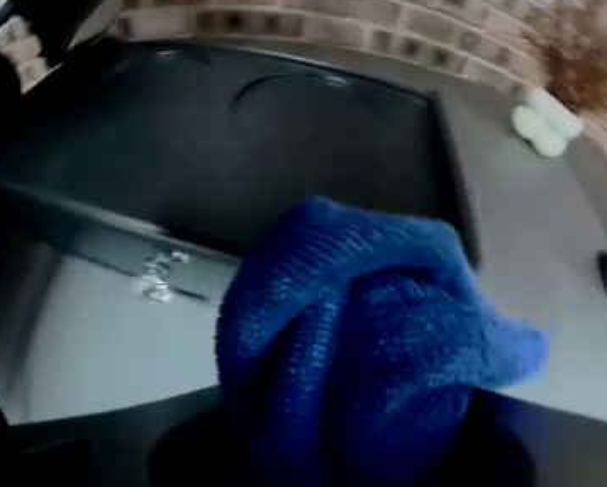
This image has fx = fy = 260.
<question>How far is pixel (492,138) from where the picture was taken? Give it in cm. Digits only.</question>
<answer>28.4</answer>
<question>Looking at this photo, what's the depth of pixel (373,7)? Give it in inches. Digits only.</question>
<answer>15.0</answer>
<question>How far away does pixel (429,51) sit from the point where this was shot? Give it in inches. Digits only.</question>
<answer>17.3</answer>
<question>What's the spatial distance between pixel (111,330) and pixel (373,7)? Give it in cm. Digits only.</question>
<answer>61.6</answer>
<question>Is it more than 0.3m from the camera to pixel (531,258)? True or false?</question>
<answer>False</answer>
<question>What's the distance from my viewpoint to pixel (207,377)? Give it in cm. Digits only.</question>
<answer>12.9</answer>
